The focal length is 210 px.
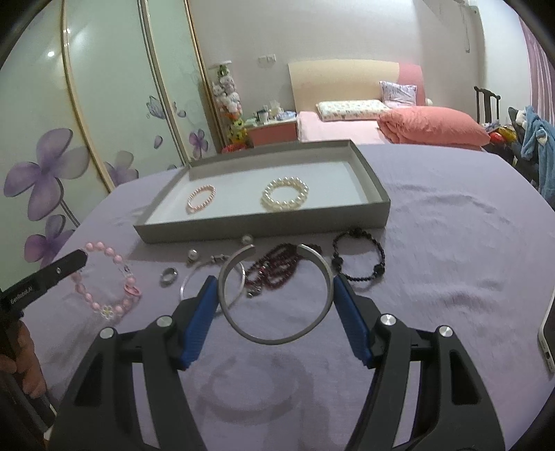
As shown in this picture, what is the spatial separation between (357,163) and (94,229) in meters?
0.539

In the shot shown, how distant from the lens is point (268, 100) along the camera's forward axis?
1.907 meters

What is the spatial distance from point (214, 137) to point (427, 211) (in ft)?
7.186

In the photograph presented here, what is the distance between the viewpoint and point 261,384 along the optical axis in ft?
0.391

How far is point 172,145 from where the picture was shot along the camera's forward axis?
1360 millimetres

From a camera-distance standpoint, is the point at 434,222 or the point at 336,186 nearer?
the point at 434,222

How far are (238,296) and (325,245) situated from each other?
0.097 metres

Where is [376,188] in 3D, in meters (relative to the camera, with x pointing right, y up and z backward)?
(0.118, 0.045, -0.233)

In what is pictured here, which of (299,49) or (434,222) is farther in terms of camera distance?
(299,49)

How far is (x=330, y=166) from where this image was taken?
338mm

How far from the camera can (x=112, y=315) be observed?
0.175 metres

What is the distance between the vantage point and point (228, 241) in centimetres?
23.9

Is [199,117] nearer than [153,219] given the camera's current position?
No

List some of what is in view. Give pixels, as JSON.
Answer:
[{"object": "thin silver bangle", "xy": [194, 284]}, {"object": "phone", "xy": [547, 333]}, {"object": "black bead bracelet", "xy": [359, 258]}, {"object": "ring", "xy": [169, 275]}, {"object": "silver cuff bangle", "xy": [273, 295]}]

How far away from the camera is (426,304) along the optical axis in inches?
5.33

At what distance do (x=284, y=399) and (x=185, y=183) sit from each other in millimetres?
386

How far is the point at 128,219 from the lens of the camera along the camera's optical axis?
33.4 centimetres

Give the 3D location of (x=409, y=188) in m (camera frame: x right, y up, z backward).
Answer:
(0.187, 0.053, -0.257)
